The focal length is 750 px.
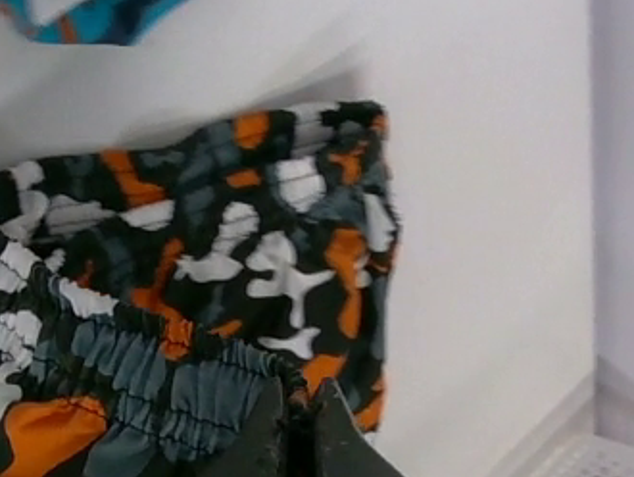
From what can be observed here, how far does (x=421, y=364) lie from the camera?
45.4cm

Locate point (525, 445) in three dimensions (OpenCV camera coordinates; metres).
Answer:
(0.173, 0.171, 0.613)

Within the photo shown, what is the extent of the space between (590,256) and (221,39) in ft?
1.163

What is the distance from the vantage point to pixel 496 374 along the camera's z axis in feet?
1.716

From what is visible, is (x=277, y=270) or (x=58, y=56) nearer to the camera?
(x=58, y=56)

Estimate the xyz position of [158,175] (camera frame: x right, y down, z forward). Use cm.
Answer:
(-5.6, -2.2, 26.8)

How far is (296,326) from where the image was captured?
0.286 m

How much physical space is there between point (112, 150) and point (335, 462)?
0.625 ft

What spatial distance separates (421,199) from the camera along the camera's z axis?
38.3cm

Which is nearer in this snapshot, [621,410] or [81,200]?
[81,200]

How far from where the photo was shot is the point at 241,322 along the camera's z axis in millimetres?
275

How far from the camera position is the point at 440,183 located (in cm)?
38.7

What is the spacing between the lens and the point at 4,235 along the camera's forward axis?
215 mm

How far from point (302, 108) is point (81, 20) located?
0.362ft

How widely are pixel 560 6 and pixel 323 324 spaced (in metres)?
0.210

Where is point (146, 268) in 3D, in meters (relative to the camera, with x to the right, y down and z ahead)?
(-0.059, 0.010, 0.262)

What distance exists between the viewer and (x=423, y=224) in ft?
1.289

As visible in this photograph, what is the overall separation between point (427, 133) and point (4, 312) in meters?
0.220

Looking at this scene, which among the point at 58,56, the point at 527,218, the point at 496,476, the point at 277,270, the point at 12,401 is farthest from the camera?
the point at 496,476

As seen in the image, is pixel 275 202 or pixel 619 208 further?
pixel 619 208

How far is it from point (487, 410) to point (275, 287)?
0.312 metres

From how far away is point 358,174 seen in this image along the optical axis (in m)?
0.307

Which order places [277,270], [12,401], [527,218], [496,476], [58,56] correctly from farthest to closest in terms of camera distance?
[496,476], [527,218], [277,270], [58,56], [12,401]
